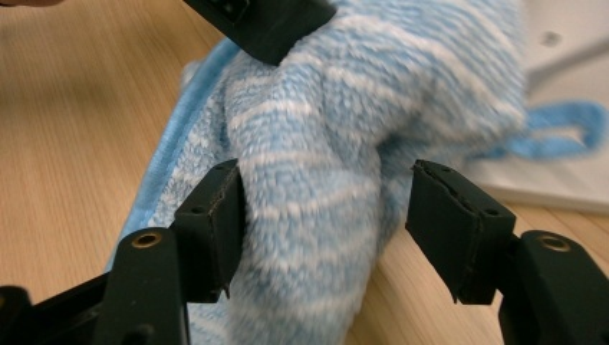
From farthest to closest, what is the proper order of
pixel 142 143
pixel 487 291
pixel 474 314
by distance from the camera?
pixel 142 143 → pixel 474 314 → pixel 487 291

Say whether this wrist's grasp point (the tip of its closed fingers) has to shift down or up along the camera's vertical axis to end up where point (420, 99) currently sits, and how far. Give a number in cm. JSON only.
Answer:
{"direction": "up", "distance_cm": 2.8}

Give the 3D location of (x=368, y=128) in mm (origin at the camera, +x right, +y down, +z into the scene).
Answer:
(18, -13, 90)

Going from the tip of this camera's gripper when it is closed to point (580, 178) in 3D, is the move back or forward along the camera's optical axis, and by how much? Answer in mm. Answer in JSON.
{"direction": "forward", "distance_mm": 25}

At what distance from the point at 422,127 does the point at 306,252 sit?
0.177ft

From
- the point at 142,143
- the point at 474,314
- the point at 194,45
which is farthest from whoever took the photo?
the point at 194,45

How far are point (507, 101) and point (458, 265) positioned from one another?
59 millimetres

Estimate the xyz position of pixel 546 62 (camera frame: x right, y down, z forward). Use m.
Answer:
(0.131, -0.059, 0.167)

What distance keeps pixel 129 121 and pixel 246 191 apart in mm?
121

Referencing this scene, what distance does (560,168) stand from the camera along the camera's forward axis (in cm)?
14.1

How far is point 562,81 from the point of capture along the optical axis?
0.161 meters

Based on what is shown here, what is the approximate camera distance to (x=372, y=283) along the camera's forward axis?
0.413 ft

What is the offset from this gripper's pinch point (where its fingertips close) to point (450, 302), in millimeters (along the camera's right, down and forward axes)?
(48, 44, 8)

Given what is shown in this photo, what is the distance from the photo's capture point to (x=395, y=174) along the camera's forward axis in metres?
0.109

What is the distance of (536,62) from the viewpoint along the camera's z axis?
167 mm

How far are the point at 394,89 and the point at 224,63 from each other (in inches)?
3.15

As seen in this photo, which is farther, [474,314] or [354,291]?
[474,314]

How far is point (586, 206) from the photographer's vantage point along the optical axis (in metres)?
0.132

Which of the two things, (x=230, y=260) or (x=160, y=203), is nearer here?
(x=230, y=260)

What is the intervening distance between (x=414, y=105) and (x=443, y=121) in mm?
13

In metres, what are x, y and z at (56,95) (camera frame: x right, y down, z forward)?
(-0.147, -0.046, 0.184)

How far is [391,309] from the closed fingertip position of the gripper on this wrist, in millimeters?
54

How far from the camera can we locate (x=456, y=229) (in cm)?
7.5

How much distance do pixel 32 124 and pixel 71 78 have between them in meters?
0.035

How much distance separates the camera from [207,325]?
3.76 inches

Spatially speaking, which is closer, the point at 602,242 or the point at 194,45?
the point at 602,242

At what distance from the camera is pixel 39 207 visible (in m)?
0.153
